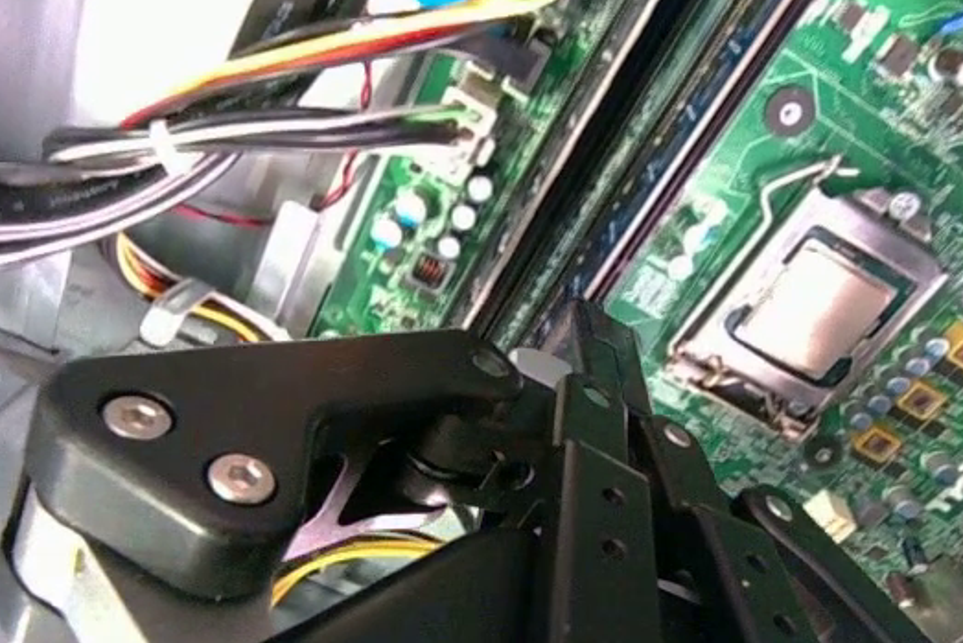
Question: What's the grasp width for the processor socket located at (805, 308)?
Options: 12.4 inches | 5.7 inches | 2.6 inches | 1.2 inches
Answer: 2.6 inches

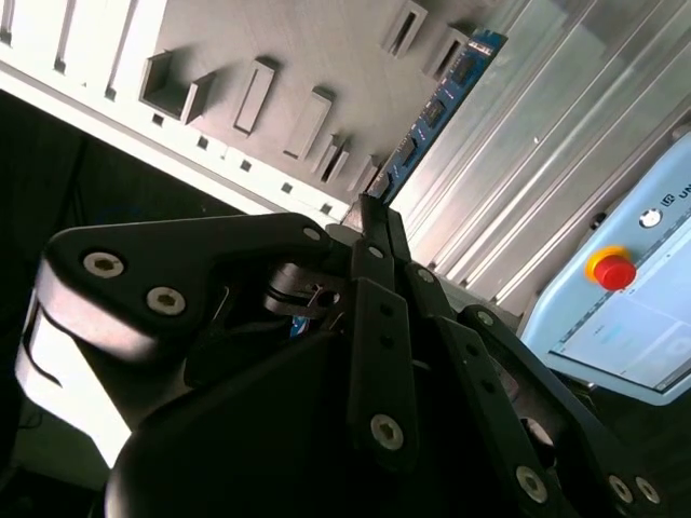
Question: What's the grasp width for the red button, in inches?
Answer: 1.2 inches

